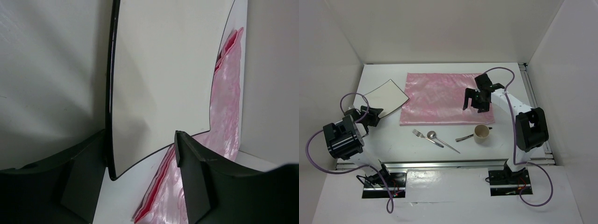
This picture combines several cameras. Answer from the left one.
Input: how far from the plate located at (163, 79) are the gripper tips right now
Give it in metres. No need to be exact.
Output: 0.08
